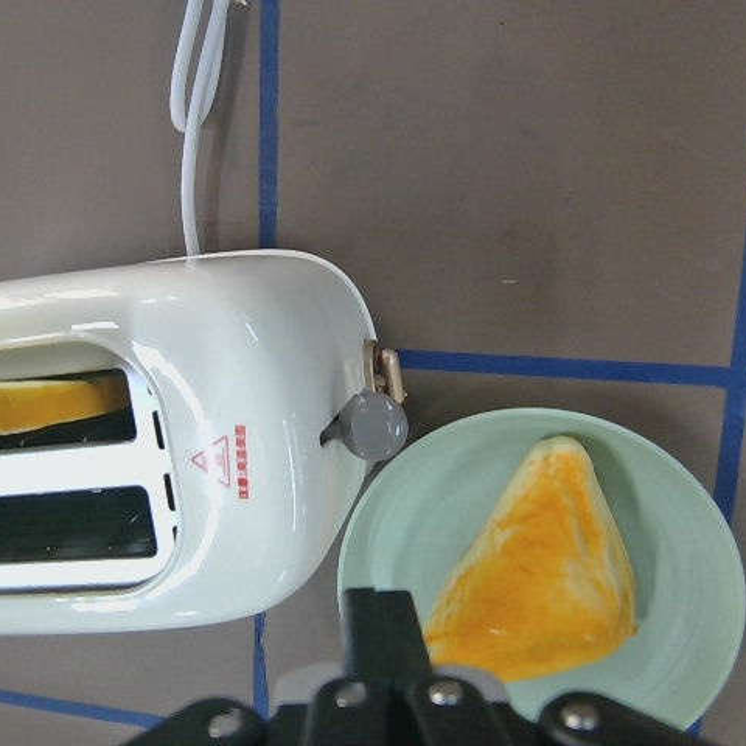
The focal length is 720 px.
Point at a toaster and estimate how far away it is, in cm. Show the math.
Location: (184, 508)
Opposite edges: (99, 269), (117, 630)
Size in pixels = √((117 − 99)² + (630 − 269)²) = 361 px
Real size ≈ 12.8 cm
Distance = focal length × real size ÷ size in pixels = 720 × 12.8 ÷ 361 = 25.5 cm
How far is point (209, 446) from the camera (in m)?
0.23
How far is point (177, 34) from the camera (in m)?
0.38
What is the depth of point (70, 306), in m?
0.24
